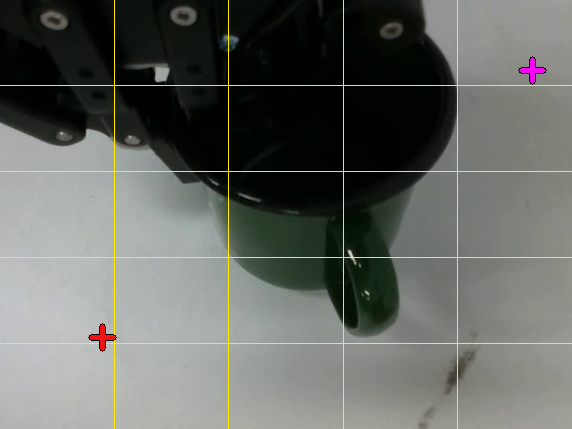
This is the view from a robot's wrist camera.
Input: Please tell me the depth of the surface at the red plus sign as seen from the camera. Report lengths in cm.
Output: 22.6
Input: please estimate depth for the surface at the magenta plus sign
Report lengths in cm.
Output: 25.9
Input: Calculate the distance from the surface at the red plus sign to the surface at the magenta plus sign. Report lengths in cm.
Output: 22.9
